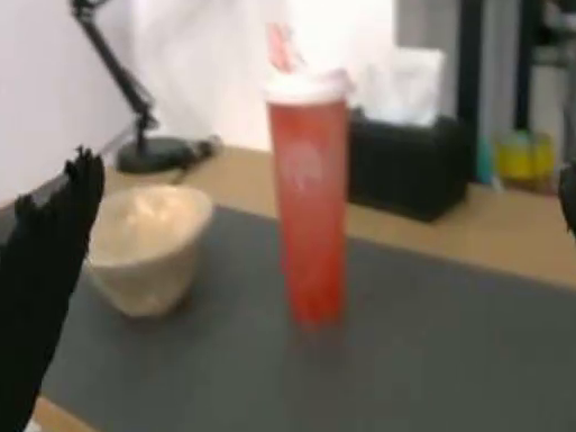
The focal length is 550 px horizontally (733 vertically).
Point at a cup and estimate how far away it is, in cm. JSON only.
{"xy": [308, 104], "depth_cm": 49.1}
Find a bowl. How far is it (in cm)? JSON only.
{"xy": [147, 233], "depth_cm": 66.0}
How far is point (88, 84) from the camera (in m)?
1.346
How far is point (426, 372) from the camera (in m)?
0.476
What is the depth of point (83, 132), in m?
1.355
